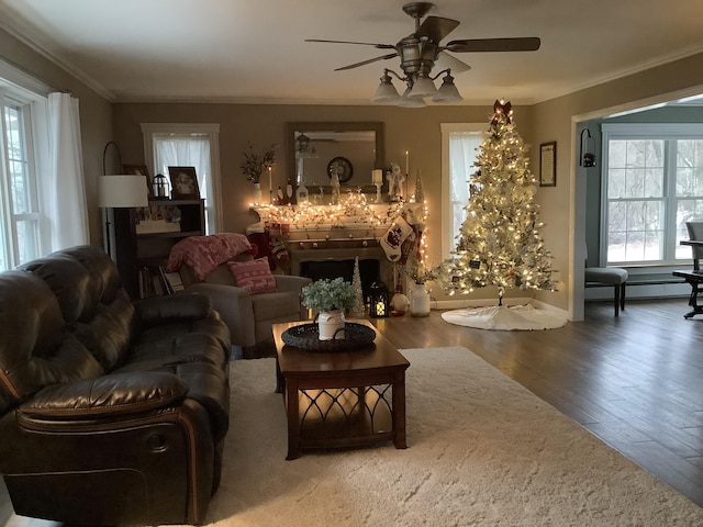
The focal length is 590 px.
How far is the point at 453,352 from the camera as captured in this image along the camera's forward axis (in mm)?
4902

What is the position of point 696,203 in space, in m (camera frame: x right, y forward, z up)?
(4.51, 7.71, 0.78)

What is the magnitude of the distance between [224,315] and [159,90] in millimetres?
2461

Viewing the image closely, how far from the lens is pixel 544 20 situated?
3684 mm

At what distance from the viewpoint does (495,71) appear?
5250 millimetres

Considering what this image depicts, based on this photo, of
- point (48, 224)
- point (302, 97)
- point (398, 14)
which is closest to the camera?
point (398, 14)

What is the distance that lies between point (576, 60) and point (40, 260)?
4.23m

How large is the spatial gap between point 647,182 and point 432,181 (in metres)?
2.99

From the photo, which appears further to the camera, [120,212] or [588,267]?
[588,267]

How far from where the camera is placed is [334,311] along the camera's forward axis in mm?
3336

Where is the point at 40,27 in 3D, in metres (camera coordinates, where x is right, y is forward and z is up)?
(-1.92, 3.64, 1.45)

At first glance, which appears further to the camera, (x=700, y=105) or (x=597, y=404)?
(x=700, y=105)

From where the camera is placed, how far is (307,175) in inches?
257

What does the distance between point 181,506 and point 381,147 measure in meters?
5.01

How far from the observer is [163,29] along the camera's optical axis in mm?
3732

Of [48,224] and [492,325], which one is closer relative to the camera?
[48,224]

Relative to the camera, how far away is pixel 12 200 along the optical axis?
3695 millimetres

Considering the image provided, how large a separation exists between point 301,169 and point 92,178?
222 cm

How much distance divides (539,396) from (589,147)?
13.9ft

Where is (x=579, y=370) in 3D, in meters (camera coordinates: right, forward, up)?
(1.72, 4.45, -0.81)

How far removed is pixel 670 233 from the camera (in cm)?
770

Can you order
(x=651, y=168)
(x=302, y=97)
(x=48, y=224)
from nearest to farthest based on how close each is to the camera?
(x=48, y=224), (x=302, y=97), (x=651, y=168)

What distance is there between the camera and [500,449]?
306 centimetres
